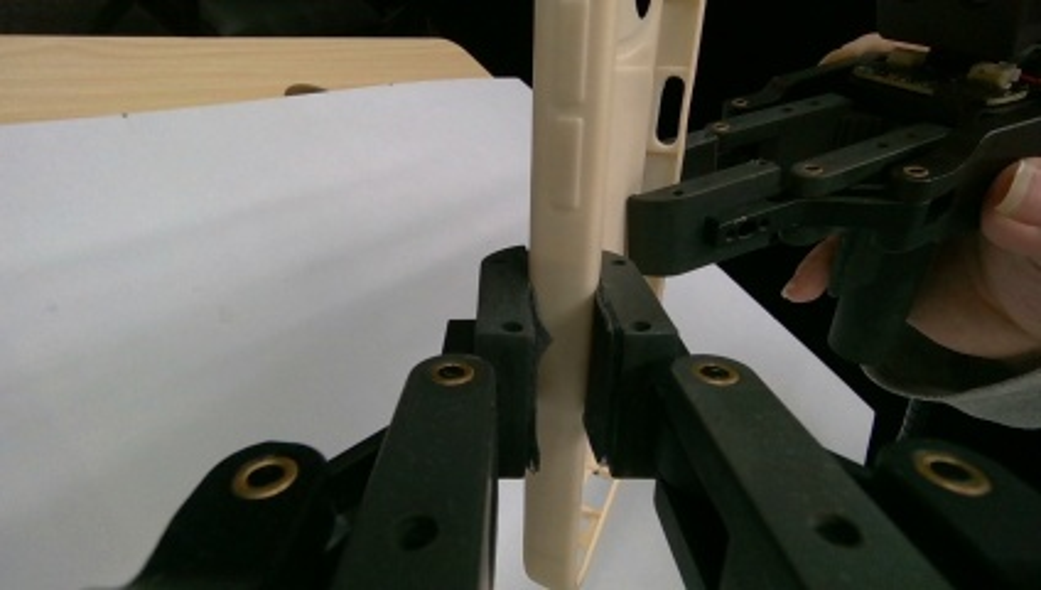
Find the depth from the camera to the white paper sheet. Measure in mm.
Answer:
255 mm.
